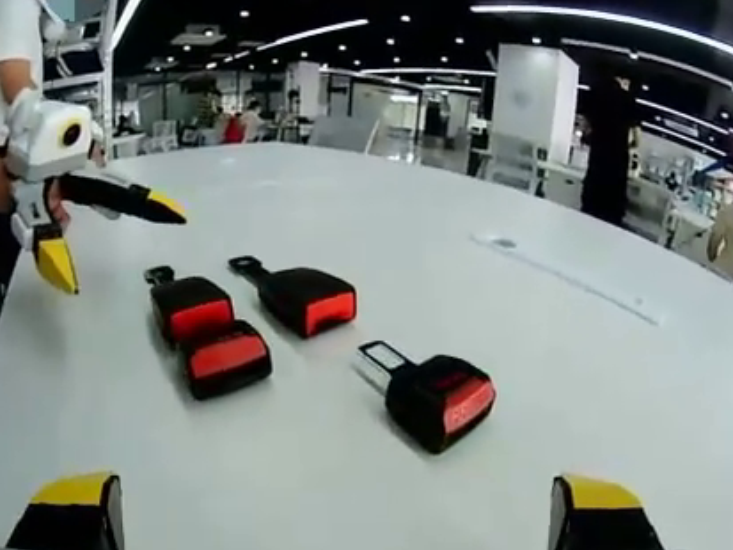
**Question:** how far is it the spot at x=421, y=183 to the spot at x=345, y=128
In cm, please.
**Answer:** 85.8 cm

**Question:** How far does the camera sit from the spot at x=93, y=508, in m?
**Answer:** 0.064 m

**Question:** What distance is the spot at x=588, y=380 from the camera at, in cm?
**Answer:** 27.6 cm

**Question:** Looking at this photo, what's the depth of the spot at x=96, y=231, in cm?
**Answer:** 50.7 cm

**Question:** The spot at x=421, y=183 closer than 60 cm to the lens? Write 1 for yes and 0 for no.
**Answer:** 0

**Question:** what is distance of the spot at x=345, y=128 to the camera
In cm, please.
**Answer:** 169.0 cm

